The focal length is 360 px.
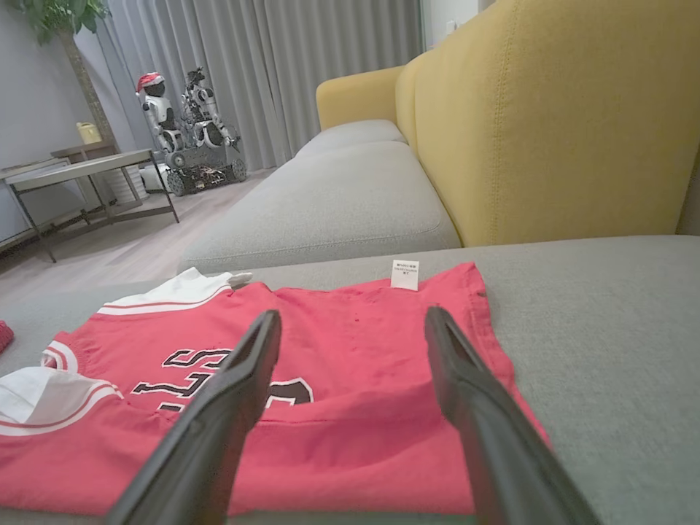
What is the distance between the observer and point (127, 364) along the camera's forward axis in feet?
0.992

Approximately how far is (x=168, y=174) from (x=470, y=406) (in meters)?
3.669

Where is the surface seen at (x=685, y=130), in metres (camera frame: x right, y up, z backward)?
(0.449, 0.178, -0.479)

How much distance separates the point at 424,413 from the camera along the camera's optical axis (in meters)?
0.191

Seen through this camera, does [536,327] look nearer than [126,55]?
Yes

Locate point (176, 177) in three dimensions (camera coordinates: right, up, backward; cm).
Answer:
(-153.6, 74.6, -321.7)

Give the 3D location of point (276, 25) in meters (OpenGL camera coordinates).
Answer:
(-0.658, 2.116, -3.351)

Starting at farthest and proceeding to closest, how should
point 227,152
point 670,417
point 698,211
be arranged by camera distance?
point 227,152 > point 698,211 > point 670,417

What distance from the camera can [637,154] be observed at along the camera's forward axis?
49.5 centimetres

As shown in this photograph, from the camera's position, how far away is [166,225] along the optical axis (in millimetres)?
2319

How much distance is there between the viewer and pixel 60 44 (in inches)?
116.31

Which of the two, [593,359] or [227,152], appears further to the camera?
[227,152]

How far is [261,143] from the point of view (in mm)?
3761

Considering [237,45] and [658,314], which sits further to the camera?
[237,45]

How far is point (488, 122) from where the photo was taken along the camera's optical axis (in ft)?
1.731

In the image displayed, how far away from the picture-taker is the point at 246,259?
664 millimetres

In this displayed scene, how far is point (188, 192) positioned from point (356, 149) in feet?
7.657

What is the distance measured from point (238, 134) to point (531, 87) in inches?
132.01

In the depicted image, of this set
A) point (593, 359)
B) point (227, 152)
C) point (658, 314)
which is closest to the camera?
point (593, 359)

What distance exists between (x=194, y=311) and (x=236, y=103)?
3.748 metres

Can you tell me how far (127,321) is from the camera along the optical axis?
0.373 meters

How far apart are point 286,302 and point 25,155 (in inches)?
126.72

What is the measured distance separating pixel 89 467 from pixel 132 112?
13.977 ft
